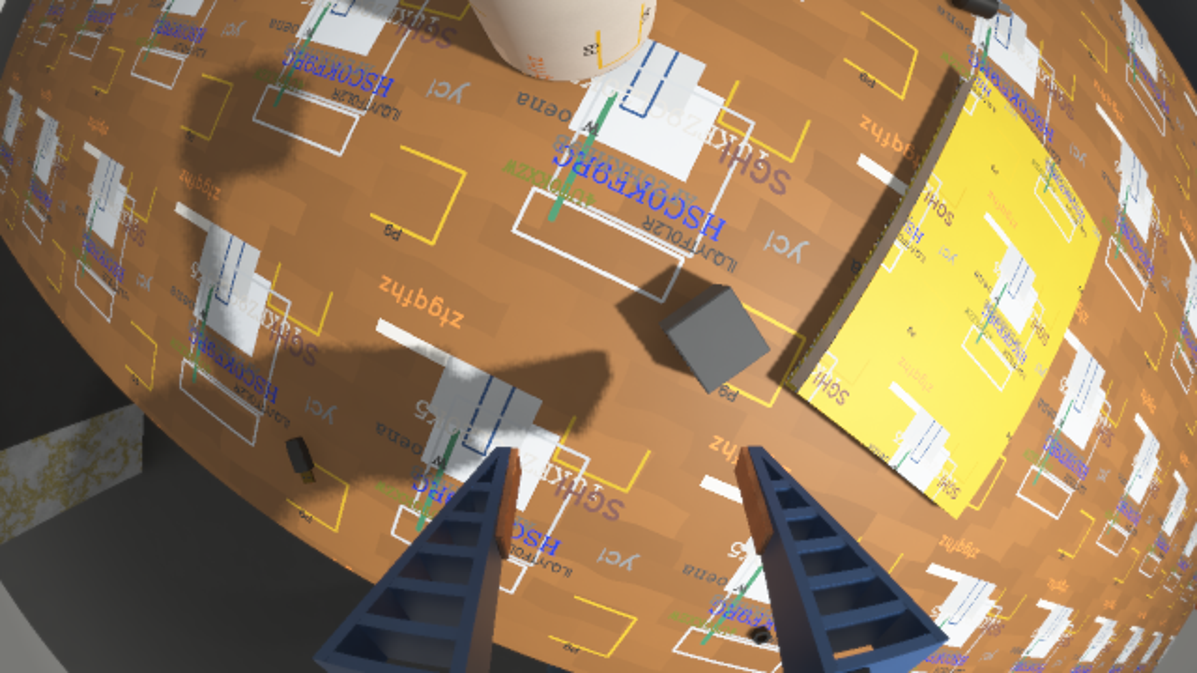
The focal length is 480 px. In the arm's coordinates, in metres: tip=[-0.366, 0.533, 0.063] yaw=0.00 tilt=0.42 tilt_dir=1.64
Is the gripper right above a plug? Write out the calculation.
Plug: pixel (300, 458)
Going straight down, the gripper lands at: (624, 397)
Offset right in the image ≈ -0.161 m
Offset up in the image ≈ -0.036 m
Image right, in the arm's axes = (cos(yaw), sin(yaw)) = (cos(0.00), sin(0.00)) = (1.000, 0.000)
Image up, in the arm's axes = (-sin(yaw), cos(yaw)) = (0.000, 1.000)
Move = offset right * image right + offset up * image up = -0.161 * (1.000, 0.000) + (-0.036) * (0.000, 1.000) = (-0.161, -0.036) m
Goal = tip + move = (-0.366, 0.533) + (-0.161, -0.036) = (-0.527, 0.497) m
Length of the move = sqrt((-0.161)^2 + (-0.036)^2) = 0.165 m
Lined up (within 0.02 m)? 0.165 >= 0.02, so no
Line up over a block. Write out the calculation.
Block: pixel (715, 337)
Going straight down, the gripper lands at: (624, 397)
Offset right in the image ≈ 0.032 m
Offset up in the image ≈ 0.030 m
Image right, in the arm's axes = (cos(yaw), sin(yaw)) = (cos(0.00), sin(0.00)) = (1.000, 0.000)
Image up, in the arm's axes = (-sin(yaw), cos(yaw)) = (0.000, 1.000)
Move = offset right * image right + offset up * image up = 0.032 * (1.000, 0.000) + 0.030 * (0.000, 1.000) = (0.032, 0.030) m
Goal = tip + move = (-0.366, 0.533) + (0.032, 0.030) = (-0.334, 0.563) m
Length of the move = sqrt(0.032^2 + 0.030^2) = 0.044 m
Lined up to begin with (within 0.02 m)? 0.044 >= 0.02, so no
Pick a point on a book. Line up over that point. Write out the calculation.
Book: pixel (956, 303)
Going straight down, the gripper lands at: (624, 397)
Offset right in the image ≈ 0.151 m
Offset up in the image ≈ 0.045 m
Image right, in the arm's axes = (cos(yaw), sin(yaw)) = (cos(0.00), sin(0.00)) = (1.000, 0.000)
Image up, in the arm's axes = (-sin(yaw), cos(yaw)) = (0.000, 1.000)
Move = offset right * image right + offset up * image up = 0.151 * (1.000, 0.000) + 0.045 * (0.000, 1.000) = (0.151, 0.045) m
Goal = tip + move = (-0.366, 0.533) + (0.151, 0.045) = (-0.215, 0.578) m
Length of the move = sqrt(0.151^2 + 0.045^2) = 0.158 m
Lined up to begin with (within 0.02 m)? 0.158 >= 0.02, so no
